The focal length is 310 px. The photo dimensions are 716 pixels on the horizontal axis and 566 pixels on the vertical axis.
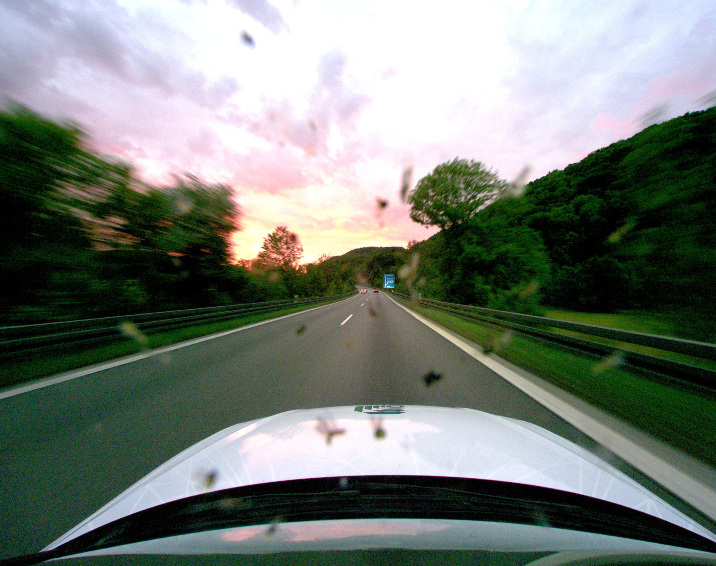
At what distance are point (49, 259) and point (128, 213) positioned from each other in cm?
459

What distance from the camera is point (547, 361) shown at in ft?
17.2

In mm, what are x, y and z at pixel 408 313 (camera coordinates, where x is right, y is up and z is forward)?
(3335, -1960, 19827)

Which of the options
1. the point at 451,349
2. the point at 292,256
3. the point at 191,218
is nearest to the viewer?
the point at 451,349

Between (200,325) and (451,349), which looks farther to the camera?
(200,325)

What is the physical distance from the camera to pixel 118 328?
8.03m

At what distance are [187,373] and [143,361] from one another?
2056 mm

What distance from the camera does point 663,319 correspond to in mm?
9349

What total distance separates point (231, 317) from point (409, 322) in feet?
26.8

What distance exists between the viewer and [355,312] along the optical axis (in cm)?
2134

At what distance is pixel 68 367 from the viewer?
259 inches

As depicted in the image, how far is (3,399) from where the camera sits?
15.5ft

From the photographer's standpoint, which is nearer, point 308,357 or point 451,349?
point 308,357

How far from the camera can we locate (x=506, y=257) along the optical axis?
34.3 metres

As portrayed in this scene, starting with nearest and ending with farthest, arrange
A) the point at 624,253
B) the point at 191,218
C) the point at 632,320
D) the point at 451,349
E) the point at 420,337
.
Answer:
the point at 451,349 < the point at 420,337 < the point at 624,253 < the point at 632,320 < the point at 191,218

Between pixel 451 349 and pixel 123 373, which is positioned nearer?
pixel 123 373

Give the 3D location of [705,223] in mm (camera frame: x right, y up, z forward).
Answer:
(12085, 2025, 10019)

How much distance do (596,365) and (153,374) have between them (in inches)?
297

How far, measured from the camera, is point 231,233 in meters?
19.8

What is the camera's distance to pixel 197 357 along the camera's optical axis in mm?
7331

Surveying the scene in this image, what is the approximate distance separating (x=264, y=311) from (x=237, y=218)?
588 cm

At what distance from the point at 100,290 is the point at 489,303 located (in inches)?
945

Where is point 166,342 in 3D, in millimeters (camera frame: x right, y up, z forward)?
(-5633, -1737, 9403)
